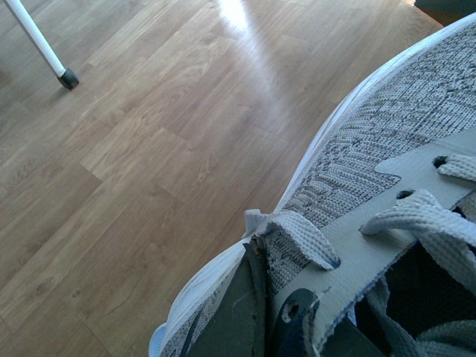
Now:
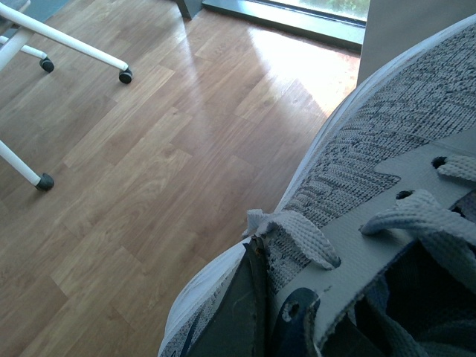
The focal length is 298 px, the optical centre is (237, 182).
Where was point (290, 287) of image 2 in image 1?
on the gripper
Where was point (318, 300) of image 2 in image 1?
on the gripper
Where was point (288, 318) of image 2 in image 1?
on the gripper
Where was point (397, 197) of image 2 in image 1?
on the gripper
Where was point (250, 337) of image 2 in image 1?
on the gripper
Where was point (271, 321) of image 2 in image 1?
on the gripper
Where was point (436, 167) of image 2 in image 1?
on the gripper
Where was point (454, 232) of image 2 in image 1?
on the gripper
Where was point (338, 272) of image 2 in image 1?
on the gripper
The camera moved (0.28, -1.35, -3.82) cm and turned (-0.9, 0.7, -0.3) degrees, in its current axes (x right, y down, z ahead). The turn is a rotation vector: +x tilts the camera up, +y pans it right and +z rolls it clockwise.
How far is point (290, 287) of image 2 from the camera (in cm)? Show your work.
In image 1: it moves with the camera, so can't triangulate
Estimated depth ≈ 7.2 cm
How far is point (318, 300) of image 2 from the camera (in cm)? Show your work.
In image 1: it moves with the camera, so can't triangulate
Estimated depth ≈ 6.6 cm
